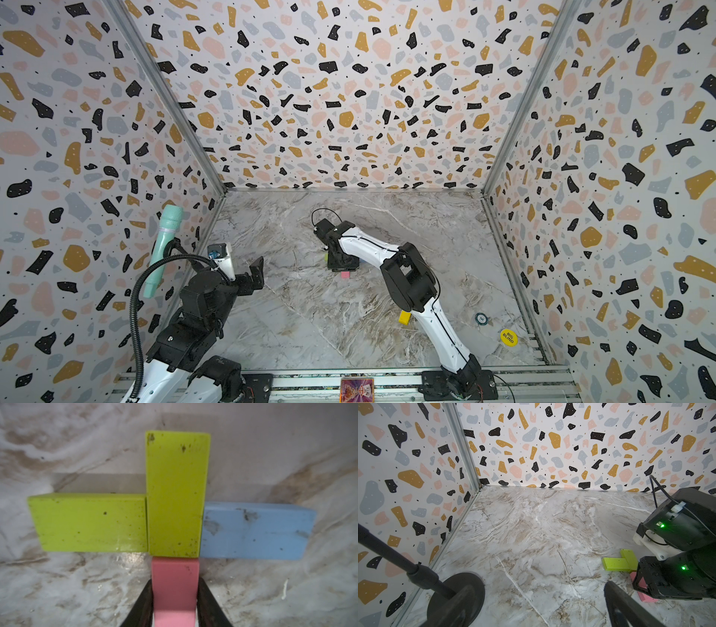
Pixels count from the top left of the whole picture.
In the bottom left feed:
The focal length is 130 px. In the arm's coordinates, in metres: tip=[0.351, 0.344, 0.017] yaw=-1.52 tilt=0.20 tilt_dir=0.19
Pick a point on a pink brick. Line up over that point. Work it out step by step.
Pink brick: pixel (175, 583)
Going straight down, the gripper lands at: (177, 585)
Offset right in the image ≈ -0.001 m
Offset up in the image ≈ 0.017 m
Image right, in the arm's axes = (cos(yaw), sin(yaw)) = (cos(-1.52), sin(-1.52)) = (0.051, -0.999)
Image up, in the arm's axes = (-sin(yaw), cos(yaw)) = (0.999, 0.051)
Move = offset right × image right + offset up × image up = -0.001 × (0.051, -0.999) + 0.017 × (0.999, 0.051) = (0.017, 0.002) m
Goal = tip + move = (0.351, 0.344) + (0.017, 0.002) = (0.368, 0.346) m
Length of the move = √(0.017² + 0.002²) = 0.017 m
Lined up already (within 0.02 m)? 0.017 < 0.02, so yes
